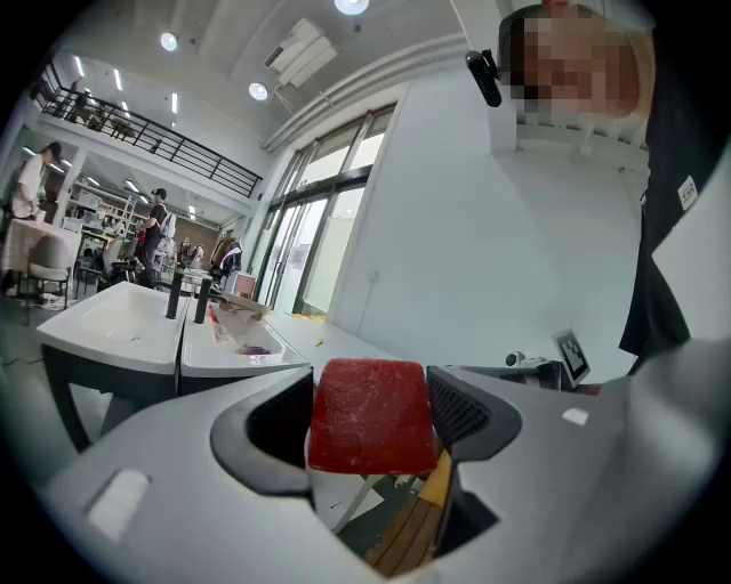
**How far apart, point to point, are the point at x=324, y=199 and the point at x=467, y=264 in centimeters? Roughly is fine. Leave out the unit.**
238

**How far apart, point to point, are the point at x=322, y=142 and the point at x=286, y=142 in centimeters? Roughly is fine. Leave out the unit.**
129

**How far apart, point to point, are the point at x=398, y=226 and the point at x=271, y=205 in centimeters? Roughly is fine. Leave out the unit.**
387

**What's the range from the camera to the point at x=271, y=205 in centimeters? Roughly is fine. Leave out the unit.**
372

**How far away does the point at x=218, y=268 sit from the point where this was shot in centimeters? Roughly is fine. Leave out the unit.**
308

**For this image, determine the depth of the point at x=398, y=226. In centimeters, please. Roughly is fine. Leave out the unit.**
133

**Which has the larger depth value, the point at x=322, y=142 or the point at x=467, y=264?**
point at x=322, y=142

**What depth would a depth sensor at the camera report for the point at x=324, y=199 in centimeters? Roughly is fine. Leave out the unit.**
253

